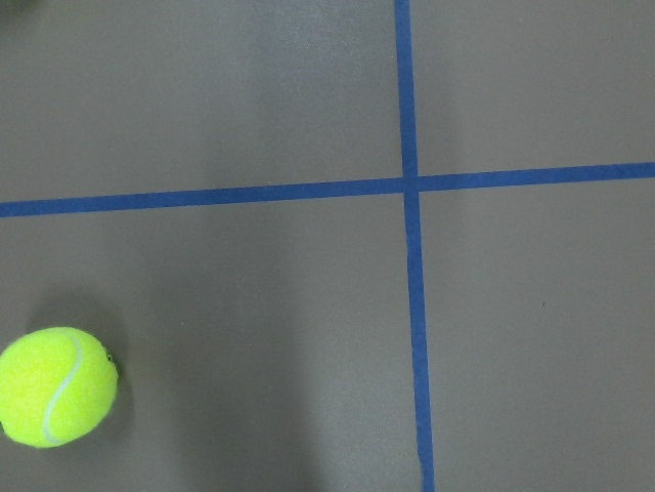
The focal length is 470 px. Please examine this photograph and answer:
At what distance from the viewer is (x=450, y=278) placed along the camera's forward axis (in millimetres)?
317

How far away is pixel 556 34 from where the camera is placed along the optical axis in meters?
0.313

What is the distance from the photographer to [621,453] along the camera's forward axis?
0.318 metres

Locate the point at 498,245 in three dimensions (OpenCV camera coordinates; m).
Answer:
(0.115, 0.001, 0.316)

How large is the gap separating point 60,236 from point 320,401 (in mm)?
208

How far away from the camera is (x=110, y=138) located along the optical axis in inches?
12.49

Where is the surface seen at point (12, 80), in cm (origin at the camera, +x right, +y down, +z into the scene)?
(-21.3, -11.1, 31.7)

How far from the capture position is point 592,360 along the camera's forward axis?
317mm

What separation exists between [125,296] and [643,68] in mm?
379

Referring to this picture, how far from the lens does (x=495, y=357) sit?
0.318 metres

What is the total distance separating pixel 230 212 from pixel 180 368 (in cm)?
11.1

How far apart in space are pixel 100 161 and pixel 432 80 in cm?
22.9

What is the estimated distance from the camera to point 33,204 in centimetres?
31.8

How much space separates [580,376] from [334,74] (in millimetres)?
262

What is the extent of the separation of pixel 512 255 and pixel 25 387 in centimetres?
30.3

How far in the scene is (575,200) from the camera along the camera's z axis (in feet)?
1.034

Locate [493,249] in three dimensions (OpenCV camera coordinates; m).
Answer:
(0.111, 0.004, 0.316)

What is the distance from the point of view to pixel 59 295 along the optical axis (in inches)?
12.58
